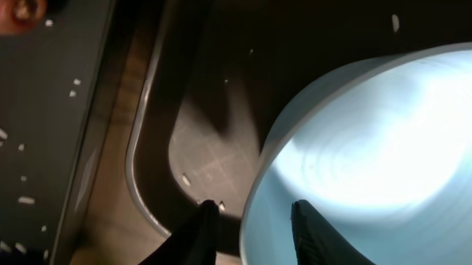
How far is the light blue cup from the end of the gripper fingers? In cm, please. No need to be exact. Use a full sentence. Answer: The light blue cup sits 7 cm from the gripper's fingertips.
